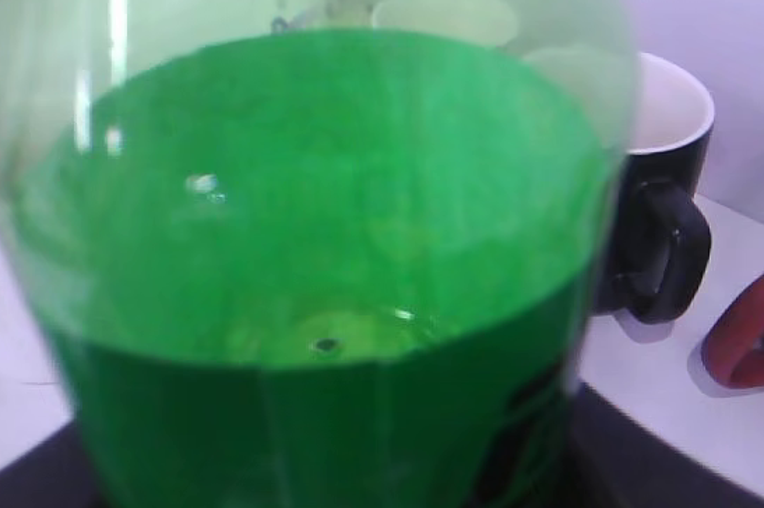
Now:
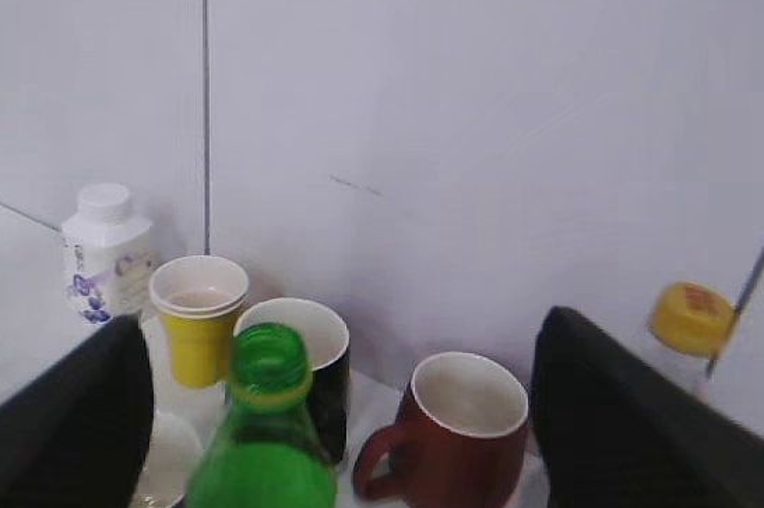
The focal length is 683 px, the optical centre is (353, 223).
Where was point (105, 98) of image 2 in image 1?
out of view
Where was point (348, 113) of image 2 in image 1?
out of view
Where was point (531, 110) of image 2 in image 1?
out of view
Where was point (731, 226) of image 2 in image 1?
out of view
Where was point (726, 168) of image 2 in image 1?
out of view
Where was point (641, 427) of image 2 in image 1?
on the gripper
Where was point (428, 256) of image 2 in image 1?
out of view
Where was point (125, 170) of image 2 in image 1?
out of view
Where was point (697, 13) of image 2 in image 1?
out of view
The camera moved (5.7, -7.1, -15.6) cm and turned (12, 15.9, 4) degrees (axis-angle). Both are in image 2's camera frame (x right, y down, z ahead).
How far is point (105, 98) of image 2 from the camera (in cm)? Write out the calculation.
In image 1: out of view, so can't triangulate
Depth ≈ 60.1 cm
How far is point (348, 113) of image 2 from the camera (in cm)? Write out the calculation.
In image 1: out of view, so can't triangulate
Depth ≈ 48.5 cm
